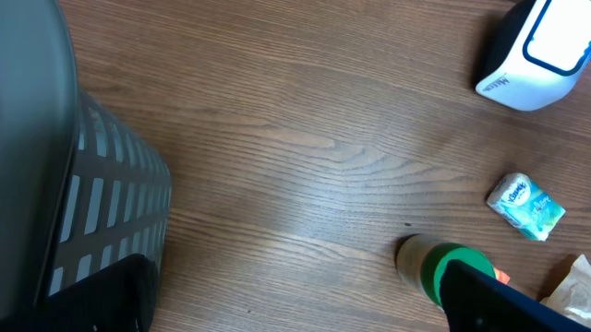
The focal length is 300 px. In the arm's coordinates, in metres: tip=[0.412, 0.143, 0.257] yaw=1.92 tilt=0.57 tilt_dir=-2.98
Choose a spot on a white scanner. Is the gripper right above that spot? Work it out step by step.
White scanner: at (540, 49)
Spot straight below the gripper: (269, 217)
Error right in the picture: about 0.298 m
Error up in the picture: about 0.192 m
Picture right, in the arm's axes = (cos(yaw), sin(yaw)) = (cos(1.92), sin(1.92)) = (-0.342, 0.940)
Picture up, in the arm's axes = (-sin(yaw), cos(yaw)) = (-0.940, -0.342)
Move = error right * picture right + error up * picture up = 0.298 * (-0.342, 0.940) + 0.192 * (-0.940, -0.342) = (-0.282, 0.214) m
Goal = tip + move = (0.412, 0.143) + (-0.282, 0.214) = (0.130, 0.357) m
Distance to move = sqrt((-0.282)^2 + 0.214^2) = 0.354 m
Lined up (within 0.02 m)? 0.354 >= 0.02, so no
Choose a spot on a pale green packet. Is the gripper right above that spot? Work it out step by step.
Pale green packet: at (518, 199)
Spot straight below the gripper: (269, 217)
Error right in the picture: about 0.300 m
Error up in the picture: about 0.023 m
Picture right, in the arm's axes = (cos(yaw), sin(yaw)) = (cos(1.92), sin(1.92)) = (-0.342, 0.940)
Picture up, in the arm's axes = (-sin(yaw), cos(yaw)) = (-0.940, -0.342)
Move = error right * picture right + error up * picture up = 0.300 * (-0.342, 0.940) + 0.023 * (-0.940, -0.342) = (-0.124, 0.274) m
Goal = tip + move = (0.412, 0.143) + (-0.124, 0.274) = (0.288, 0.417) m
Distance to move = sqrt((-0.124)^2 + 0.274^2) = 0.301 m
Lined up (within 0.02 m)? 0.301 >= 0.02, so no
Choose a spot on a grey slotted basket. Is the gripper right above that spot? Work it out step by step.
Grey slotted basket: at (120, 189)
Spot straight below the gripper: (269, 217)
Error right in the picture: about -0.095 m
Error up in the picture: about 0.027 m
Picture right, in the arm's axes = (cos(yaw), sin(yaw)) = (cos(1.92), sin(1.92)) = (-0.342, 0.940)
Picture up, in the arm's axes = (-sin(yaw), cos(yaw)) = (-0.940, -0.342)
Move = error right * picture right + error up * picture up = -0.095 * (-0.342, 0.940) + 0.027 * (-0.940, -0.342) = (0.007, -0.099) m
Goal = tip + move = (0.412, 0.143) + (0.007, -0.099) = (0.419, 0.044) m
Distance to move = sqrt(0.007^2 + (-0.099)^2) = 0.099 m
Lined up (within 0.02 m)? 0.099 >= 0.02, so no
